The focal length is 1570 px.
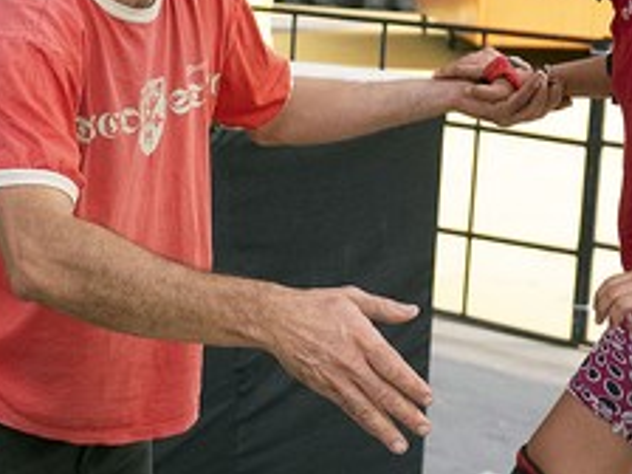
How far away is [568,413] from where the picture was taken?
2647 mm

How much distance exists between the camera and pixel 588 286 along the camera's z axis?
6.91m

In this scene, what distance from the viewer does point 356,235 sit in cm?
418

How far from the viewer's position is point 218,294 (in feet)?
6.20

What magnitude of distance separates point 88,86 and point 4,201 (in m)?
0.34

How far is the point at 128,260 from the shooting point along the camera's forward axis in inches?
76.7

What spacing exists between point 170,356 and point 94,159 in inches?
14.5

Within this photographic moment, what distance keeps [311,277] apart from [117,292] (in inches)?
83.0

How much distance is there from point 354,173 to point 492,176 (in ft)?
24.5

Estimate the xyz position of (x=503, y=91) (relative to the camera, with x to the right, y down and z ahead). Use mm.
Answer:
(333, -257, 2791)

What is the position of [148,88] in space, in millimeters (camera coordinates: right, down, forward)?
(-254, -223, 2388)

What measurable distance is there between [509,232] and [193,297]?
7.75 metres

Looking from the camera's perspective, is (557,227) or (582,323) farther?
(557,227)

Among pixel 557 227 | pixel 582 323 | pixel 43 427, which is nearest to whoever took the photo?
pixel 43 427

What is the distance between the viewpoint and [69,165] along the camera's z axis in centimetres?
208

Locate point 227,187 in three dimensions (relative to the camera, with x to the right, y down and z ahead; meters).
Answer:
(-0.21, -0.11, 3.69)

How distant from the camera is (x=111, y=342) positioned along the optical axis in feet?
7.86

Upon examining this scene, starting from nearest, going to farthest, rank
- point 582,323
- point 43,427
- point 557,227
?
1. point 43,427
2. point 582,323
3. point 557,227

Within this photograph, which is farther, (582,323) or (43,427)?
(582,323)

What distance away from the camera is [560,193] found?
36.2ft

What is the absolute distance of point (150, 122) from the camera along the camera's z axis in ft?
7.88

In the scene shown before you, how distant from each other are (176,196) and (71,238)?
1.81 feet
